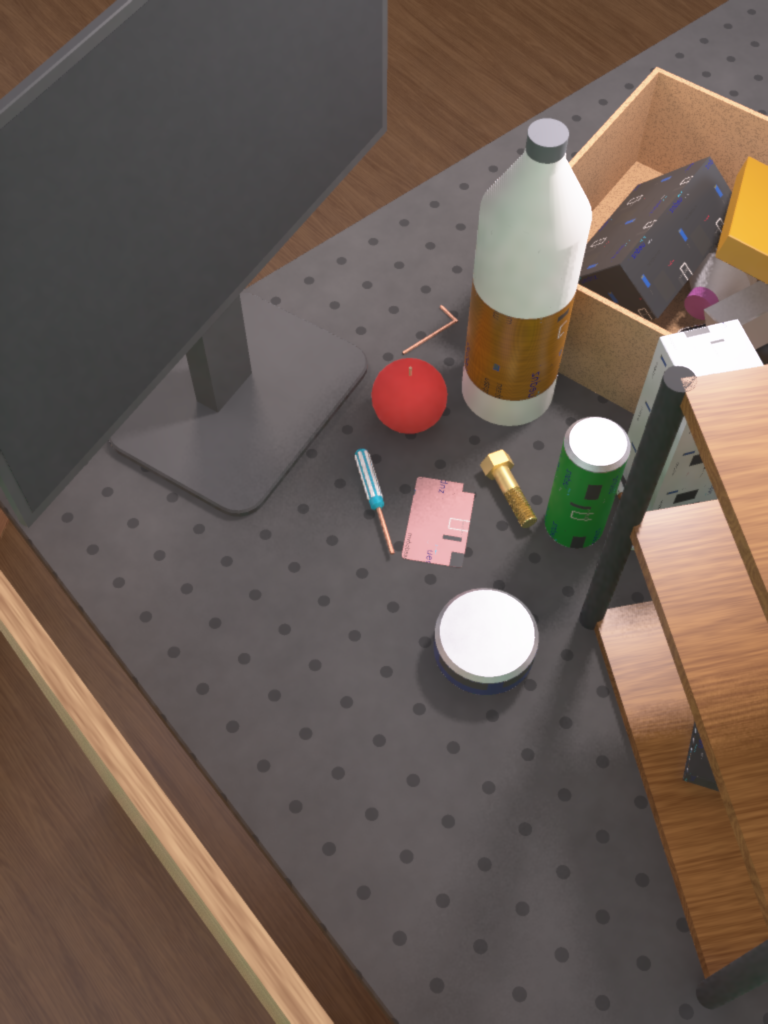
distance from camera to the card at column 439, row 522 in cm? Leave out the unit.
102.7
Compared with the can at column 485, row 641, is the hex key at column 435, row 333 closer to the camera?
nope
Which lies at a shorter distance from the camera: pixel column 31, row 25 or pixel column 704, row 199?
pixel column 704, row 199
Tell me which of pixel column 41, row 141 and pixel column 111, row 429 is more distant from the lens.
pixel column 111, row 429
